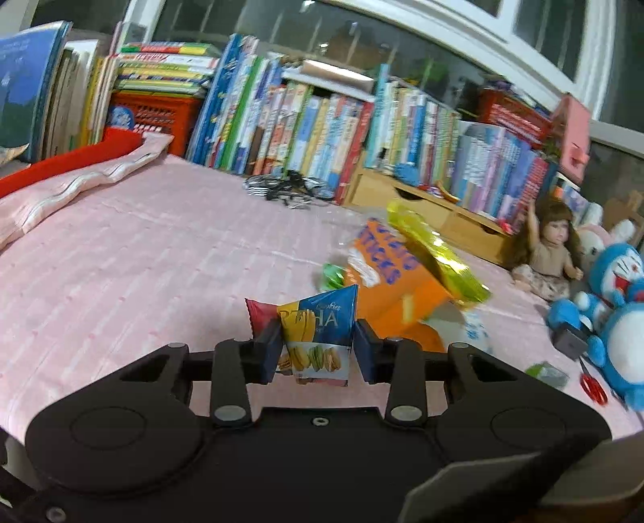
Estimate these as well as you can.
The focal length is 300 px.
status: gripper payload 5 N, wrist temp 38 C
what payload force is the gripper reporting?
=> The gripper reports a payload force of 5 N.
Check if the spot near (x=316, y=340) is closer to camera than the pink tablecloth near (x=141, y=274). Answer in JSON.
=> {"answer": true}
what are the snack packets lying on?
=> a pale pink quilted bed cover
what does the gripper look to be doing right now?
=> picking up a small snack packet
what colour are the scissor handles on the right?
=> The scissor handles are red.
